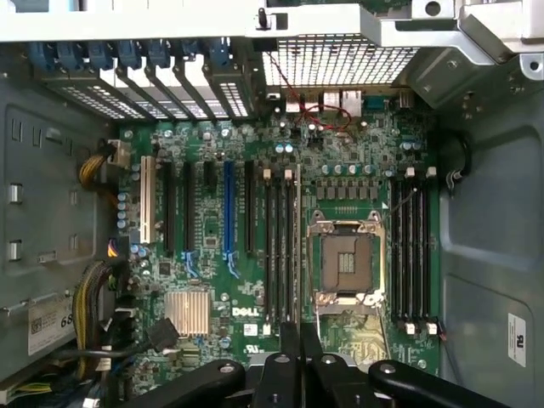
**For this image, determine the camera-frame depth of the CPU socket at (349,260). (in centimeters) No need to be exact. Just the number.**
33

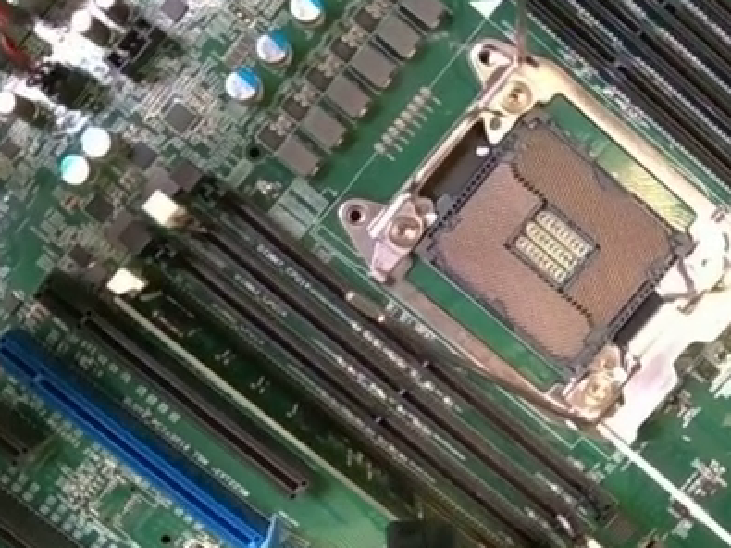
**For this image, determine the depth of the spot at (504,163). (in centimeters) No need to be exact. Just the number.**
20

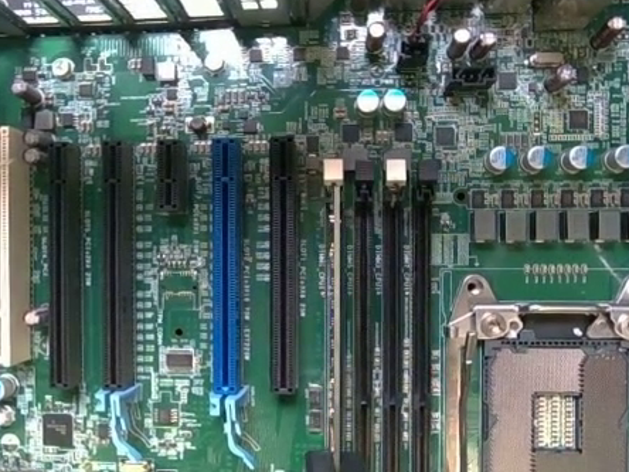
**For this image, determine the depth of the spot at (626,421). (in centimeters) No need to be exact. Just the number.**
19

